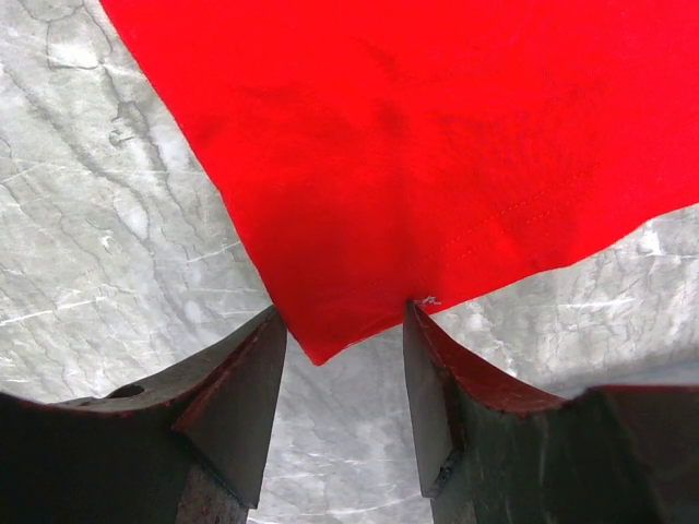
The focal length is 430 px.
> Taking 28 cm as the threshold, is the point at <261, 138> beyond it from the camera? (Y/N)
N
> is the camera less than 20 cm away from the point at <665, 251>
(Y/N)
Y
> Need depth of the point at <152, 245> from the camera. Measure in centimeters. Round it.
Around 13 cm
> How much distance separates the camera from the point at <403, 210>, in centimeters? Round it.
Around 13 cm
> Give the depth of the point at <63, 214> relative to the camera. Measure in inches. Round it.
Around 5 in
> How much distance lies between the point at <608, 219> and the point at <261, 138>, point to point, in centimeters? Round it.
Around 11 cm
